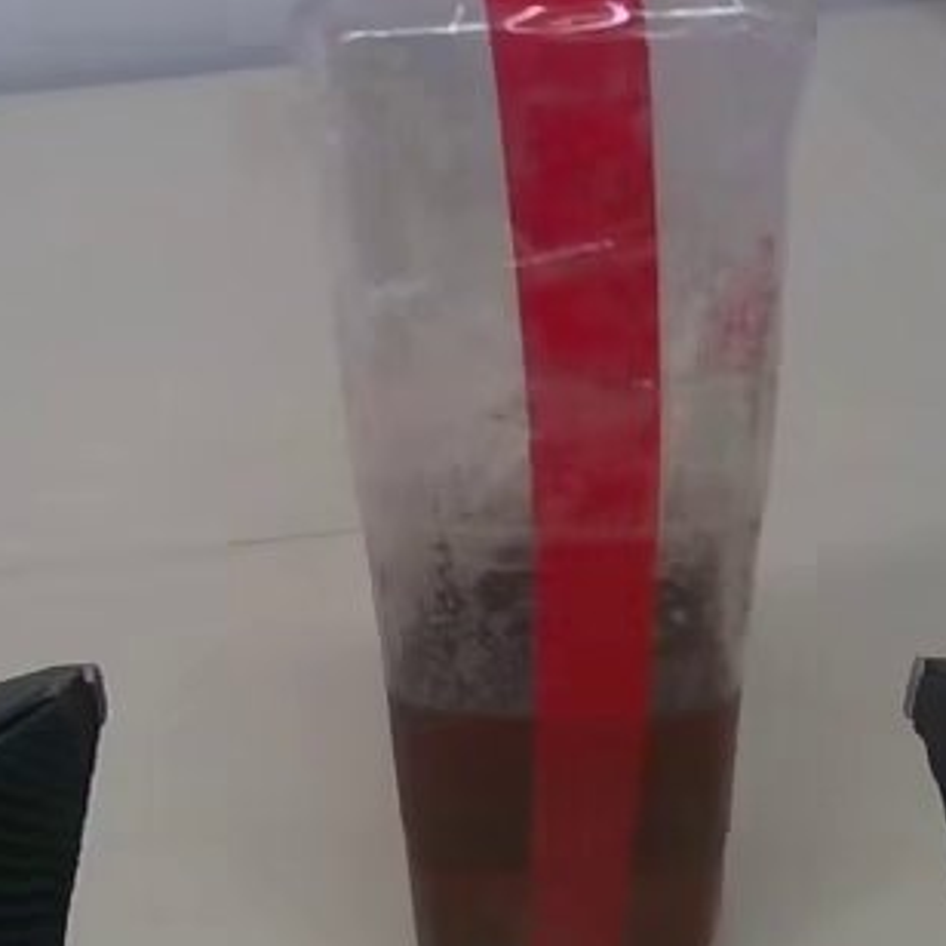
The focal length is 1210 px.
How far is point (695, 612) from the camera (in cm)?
14.2
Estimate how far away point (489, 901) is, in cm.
16.8
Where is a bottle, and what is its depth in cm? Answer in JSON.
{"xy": [557, 41], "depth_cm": 11.1}
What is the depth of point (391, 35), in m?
0.113
